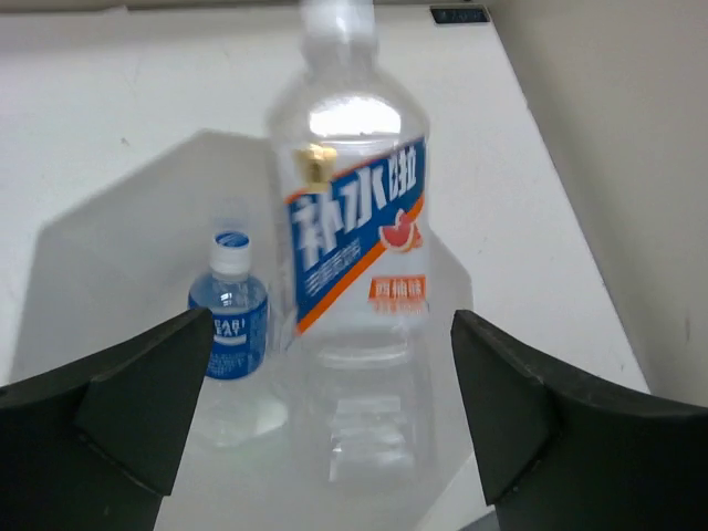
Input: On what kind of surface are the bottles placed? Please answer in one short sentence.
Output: The bottles are on a plain white surface.
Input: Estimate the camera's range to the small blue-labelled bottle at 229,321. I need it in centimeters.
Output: That's 31.9 cm.
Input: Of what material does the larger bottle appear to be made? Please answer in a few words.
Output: Clear, transparent plastic
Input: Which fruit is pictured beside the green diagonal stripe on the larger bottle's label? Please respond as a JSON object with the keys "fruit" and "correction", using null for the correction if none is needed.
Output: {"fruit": "a cut citrus fruit with red flesh, resembling grapefruit", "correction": "The diagonal stripe beside the fruit is orange, not green."}
